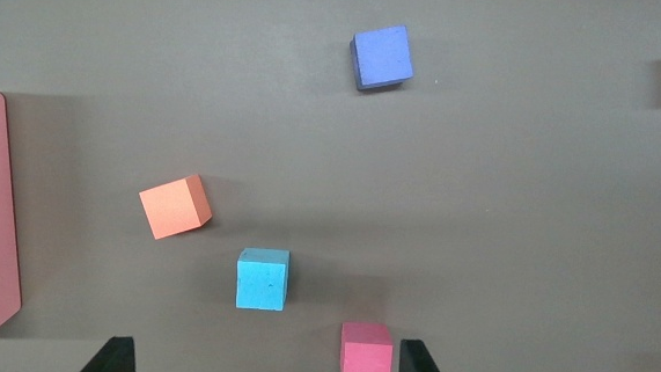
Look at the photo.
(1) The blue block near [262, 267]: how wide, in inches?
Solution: Around 2.3 inches across.
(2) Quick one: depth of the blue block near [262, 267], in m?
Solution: Maybe 0.537 meters.
